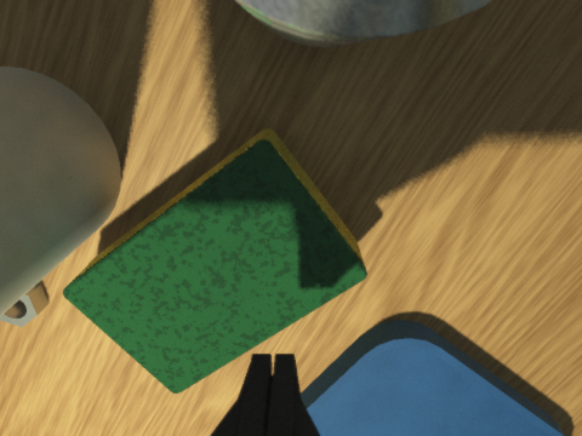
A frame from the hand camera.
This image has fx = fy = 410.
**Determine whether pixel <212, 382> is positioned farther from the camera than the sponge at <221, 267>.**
Yes.

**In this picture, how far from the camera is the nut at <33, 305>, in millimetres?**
Somewhere near 193 millimetres.

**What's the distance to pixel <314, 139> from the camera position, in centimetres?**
Estimated at 17.2 centimetres.

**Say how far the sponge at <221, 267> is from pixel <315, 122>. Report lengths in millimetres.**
Roughly 71 millimetres in a straight line.

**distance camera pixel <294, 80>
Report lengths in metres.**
It's roughly 0.163 metres from the lens.

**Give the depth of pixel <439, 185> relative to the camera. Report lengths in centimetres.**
About 17.9 centimetres from the camera.

